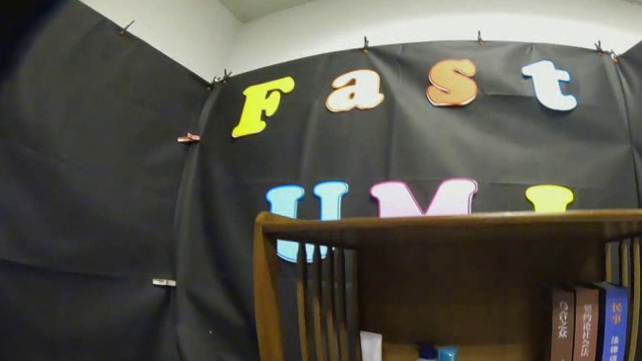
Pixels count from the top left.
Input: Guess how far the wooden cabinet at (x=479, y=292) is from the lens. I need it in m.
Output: ~0.544 meters
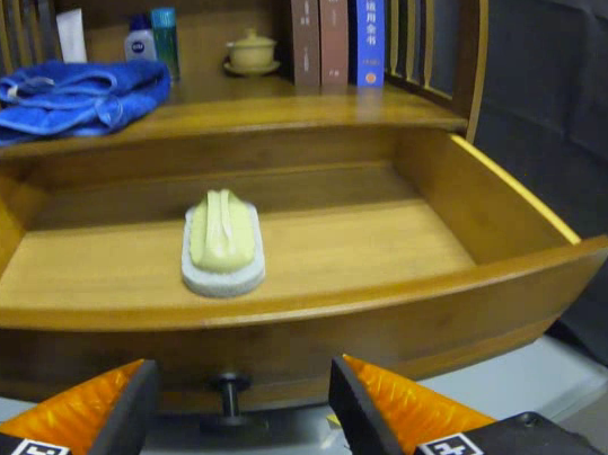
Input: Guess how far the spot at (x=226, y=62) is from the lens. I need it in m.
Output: ~0.570 meters
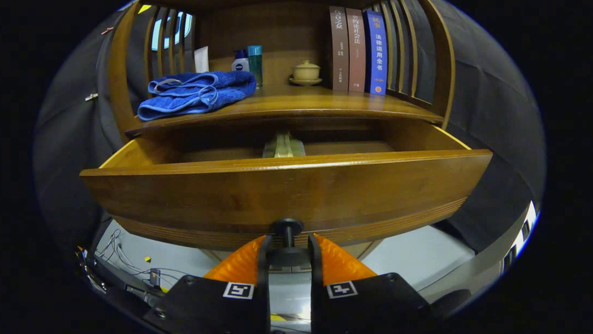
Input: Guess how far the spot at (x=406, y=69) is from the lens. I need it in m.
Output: ~0.268 meters
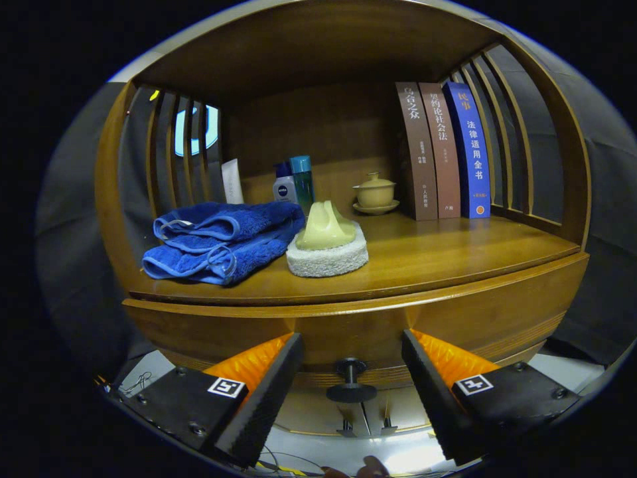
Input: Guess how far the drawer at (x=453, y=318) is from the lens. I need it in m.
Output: ~0.114 meters
